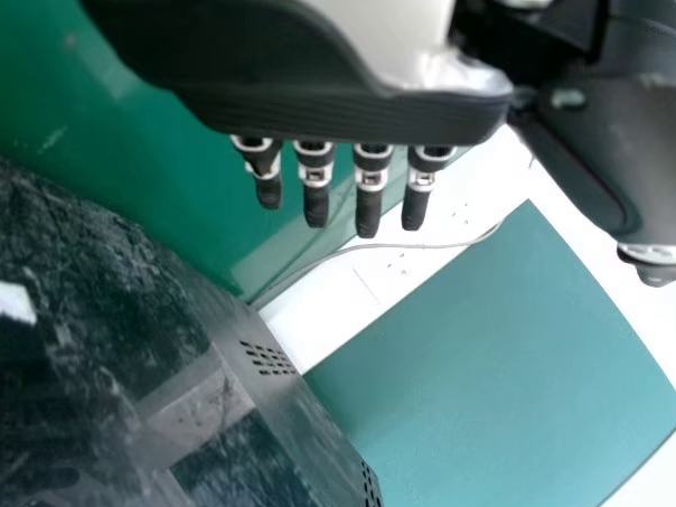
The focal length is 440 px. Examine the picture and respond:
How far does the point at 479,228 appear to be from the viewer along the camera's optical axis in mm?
646

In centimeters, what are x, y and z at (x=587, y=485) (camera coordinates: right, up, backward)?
(38.4, -36.5, -55.4)

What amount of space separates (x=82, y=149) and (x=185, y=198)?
3.84 inches

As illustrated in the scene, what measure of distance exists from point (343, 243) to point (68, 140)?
482 millimetres

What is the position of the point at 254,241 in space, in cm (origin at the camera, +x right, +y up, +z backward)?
(-8.0, 1.2, -41.7)

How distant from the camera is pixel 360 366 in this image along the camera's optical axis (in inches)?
24.57

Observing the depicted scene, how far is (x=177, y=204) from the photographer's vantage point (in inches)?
10.71

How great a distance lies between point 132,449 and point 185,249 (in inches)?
9.27

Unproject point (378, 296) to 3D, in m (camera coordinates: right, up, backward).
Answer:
(0.059, -0.062, -0.633)

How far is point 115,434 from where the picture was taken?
0.353ft

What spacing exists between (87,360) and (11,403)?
3.8 centimetres

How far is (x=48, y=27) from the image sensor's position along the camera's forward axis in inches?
4.76

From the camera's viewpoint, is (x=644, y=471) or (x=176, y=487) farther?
(x=644, y=471)

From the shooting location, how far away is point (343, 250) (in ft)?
2.116

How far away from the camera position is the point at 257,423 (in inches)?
7.97

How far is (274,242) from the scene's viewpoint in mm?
455

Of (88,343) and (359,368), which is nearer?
(88,343)

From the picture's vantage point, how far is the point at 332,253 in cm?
63.4

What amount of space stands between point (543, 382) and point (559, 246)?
0.212 m

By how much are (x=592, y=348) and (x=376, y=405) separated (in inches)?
13.61

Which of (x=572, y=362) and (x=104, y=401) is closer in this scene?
(x=104, y=401)
